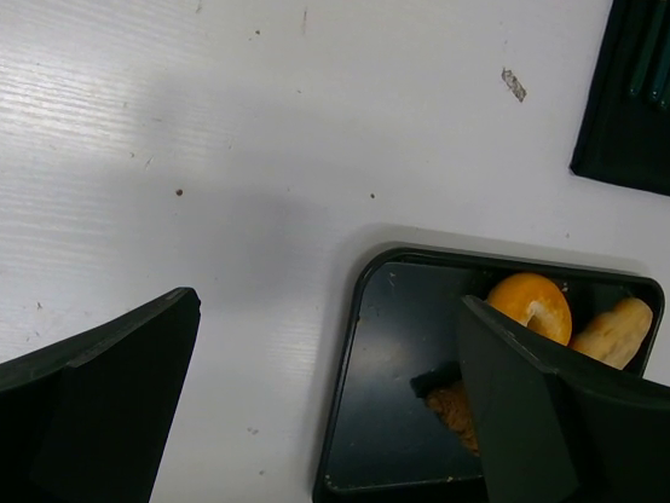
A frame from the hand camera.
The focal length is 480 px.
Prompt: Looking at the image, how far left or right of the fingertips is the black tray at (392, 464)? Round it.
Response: Around 5 cm to the right.

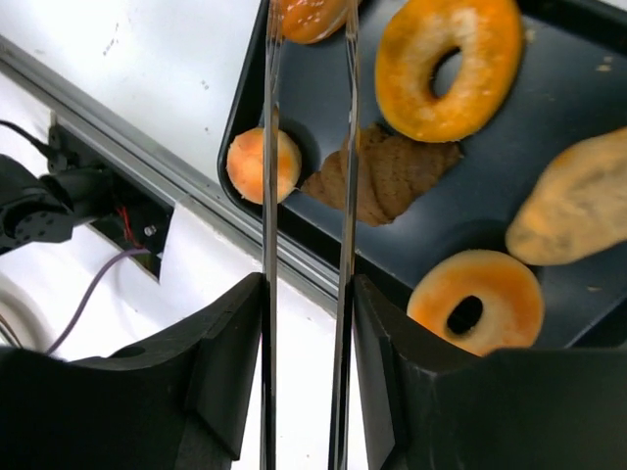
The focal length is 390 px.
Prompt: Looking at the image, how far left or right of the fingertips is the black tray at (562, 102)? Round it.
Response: Around 16 cm to the right.

